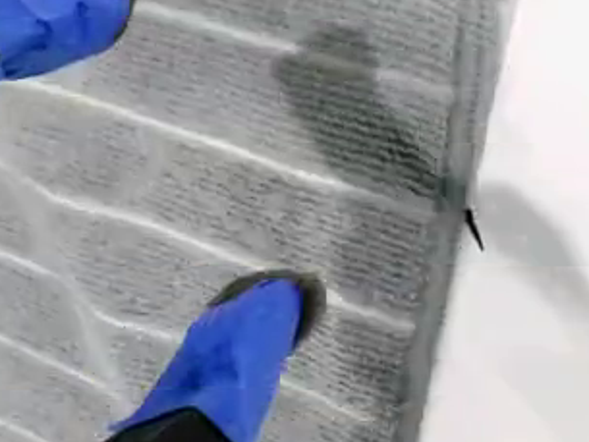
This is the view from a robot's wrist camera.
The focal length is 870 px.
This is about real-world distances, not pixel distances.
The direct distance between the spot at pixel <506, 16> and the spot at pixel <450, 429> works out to 3.3 inches.
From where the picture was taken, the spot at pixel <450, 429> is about 7.0 inches away.
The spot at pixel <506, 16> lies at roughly 6.0 inches from the camera.
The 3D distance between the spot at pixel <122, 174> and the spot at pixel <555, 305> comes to 4.0 inches.
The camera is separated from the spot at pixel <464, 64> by 6.2 inches.
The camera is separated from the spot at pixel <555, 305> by 6.4 inches.
